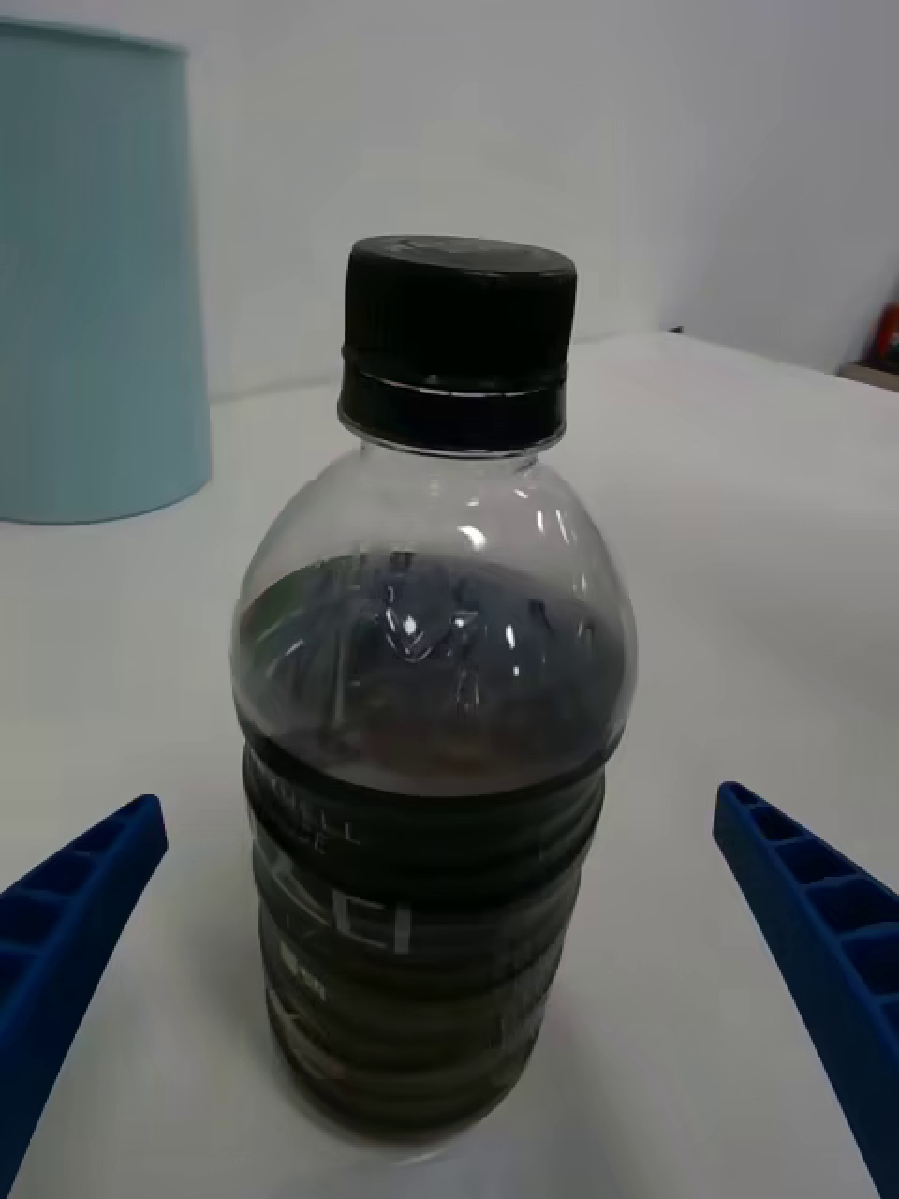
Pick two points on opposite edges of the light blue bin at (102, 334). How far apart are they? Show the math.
True size ≈ 21.6 cm
Edge pixels: (104, 36), (104, 518)
Size in pixels = 518 - 36 = 482 px
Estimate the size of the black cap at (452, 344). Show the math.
True size ≈ 2.8 cm
Edge pixels: (346, 336), (566, 354)
Size in pixels = sqrt((566 - 346)^2 + (354 - 336)^2) = 221 px
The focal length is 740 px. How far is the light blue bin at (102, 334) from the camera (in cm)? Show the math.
Depth = focal length * true size / size in pixels = 740 * 21.6 / 482 = 33.2 cm
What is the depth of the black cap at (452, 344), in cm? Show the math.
Depth = focal length * true size / size in pixels = 740 * 2.8 / 221 = 9.4 cm
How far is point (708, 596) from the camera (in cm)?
38.2
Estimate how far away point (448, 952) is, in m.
0.123
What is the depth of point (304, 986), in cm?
14.1
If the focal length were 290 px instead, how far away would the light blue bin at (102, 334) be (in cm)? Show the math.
Depth = focal length * true size / size in pixels = 290 * 21.6 / 482 = 13.0 cm
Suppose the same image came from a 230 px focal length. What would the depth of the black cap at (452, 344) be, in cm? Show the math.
Depth = focal length * true size / size in pixels = 230 * 2.8 / 221 = 2.9 cm
